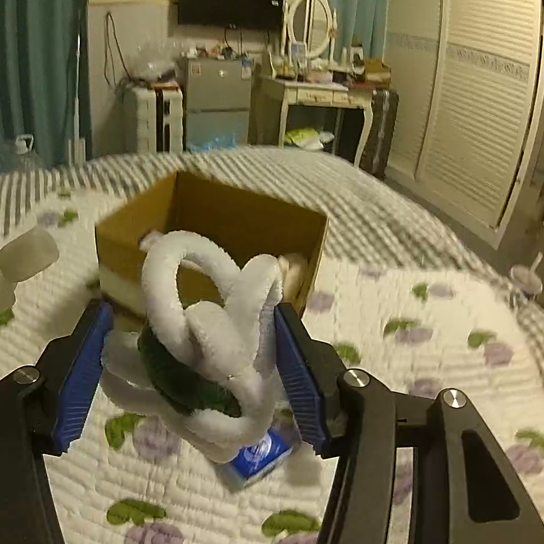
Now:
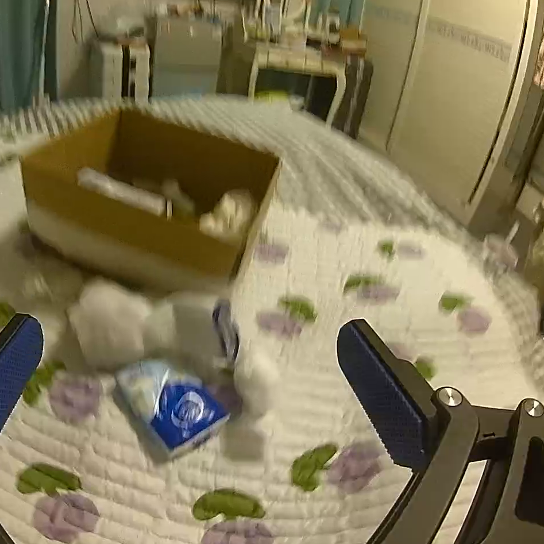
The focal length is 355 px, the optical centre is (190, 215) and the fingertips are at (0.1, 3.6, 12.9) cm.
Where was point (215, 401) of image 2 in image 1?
[280, 438]
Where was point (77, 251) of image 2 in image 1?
[147, 310]
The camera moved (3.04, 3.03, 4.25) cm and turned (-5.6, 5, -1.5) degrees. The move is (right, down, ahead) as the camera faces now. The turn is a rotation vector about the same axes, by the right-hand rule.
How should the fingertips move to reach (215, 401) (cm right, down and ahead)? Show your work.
Match in image 1: (280, 438)
Lens distortion: too large to triangulate
Depth by eye ~ 23.3 cm
Right of the camera ~ 1.8 cm
Down from the camera ~ 13.6 cm
From the fingertips = (right, down, depth) - fingertips = (1.8, 13.6, 23.3) - (0.1, 3.6, 12.9) = (1.7, 10.0, 10.4) cm
Is that point where the fingertips would close? no
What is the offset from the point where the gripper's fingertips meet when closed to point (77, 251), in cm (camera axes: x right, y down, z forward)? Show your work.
Match in image 1: (147, 310)
Lens distortion: too large to triangulate
Depth by eye ~ 32.1 cm
Right of the camera ~ -10.6 cm
Down from the camera ~ 3.4 cm
From the fingertips = (right, down, depth) - fingertips = (-10.6, 3.4, 32.1) - (0.1, 3.6, 12.9) = (-10.7, -0.2, 19.2) cm
Is that point where the fingertips would close? no
